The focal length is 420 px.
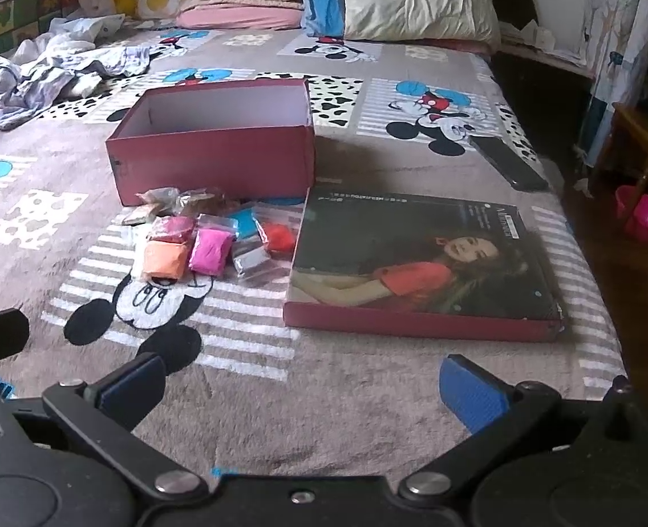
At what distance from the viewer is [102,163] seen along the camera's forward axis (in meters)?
0.645

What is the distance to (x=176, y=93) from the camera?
63.6 cm

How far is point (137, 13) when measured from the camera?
5.292 feet

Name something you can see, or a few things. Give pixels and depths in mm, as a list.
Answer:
- box lid (422, 263): 432 mm

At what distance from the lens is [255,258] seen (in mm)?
456

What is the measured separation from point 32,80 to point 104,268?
0.814m

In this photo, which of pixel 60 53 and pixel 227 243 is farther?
pixel 60 53

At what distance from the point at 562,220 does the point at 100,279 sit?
0.636m

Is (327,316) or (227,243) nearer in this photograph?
(327,316)

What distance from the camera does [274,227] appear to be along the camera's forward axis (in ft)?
1.601

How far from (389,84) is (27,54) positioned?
50.18 inches

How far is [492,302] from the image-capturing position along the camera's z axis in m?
0.393

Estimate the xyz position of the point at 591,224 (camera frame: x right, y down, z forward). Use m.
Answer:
(1.044, -0.147, 1.413)

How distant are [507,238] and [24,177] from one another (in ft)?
2.556

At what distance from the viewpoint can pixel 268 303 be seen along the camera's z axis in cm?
42.7

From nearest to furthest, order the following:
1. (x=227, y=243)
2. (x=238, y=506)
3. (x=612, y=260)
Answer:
1. (x=238, y=506)
2. (x=227, y=243)
3. (x=612, y=260)

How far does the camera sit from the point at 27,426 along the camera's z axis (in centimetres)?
6.8

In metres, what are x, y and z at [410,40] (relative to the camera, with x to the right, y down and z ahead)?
(0.294, -0.738, 1.255)
